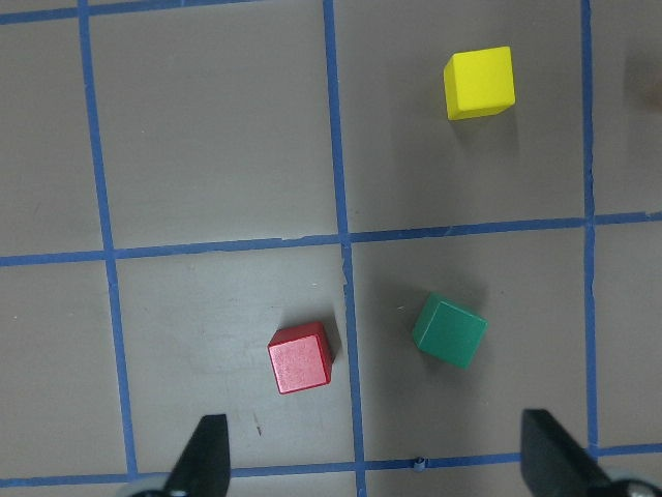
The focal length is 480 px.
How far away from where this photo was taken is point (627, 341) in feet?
1.62

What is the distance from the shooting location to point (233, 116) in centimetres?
47.5

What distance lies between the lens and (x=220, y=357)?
20.16 inches

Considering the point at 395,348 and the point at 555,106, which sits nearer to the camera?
the point at 555,106

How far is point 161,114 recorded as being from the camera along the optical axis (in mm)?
476

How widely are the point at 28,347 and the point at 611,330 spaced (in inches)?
24.03

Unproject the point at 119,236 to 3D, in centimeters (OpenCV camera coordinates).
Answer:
(-22.5, -1.1, 49.6)

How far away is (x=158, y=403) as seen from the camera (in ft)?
1.71

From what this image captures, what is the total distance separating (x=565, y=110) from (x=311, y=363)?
34.0 cm

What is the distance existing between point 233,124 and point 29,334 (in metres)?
0.31

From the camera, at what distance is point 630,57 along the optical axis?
449 mm

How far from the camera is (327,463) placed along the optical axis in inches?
20.79

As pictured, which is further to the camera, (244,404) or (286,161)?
(244,404)

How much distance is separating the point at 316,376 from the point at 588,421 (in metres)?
0.29

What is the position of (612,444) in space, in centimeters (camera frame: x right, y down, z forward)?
(29.1, 21.0, 51.3)

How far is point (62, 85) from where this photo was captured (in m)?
0.47

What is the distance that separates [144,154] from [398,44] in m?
0.27

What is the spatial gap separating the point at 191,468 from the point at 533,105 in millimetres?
453

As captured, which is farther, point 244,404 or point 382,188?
point 244,404

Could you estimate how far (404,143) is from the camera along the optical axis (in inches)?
18.74

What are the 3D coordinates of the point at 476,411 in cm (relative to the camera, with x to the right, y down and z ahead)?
(14.5, 17.4, 51.3)
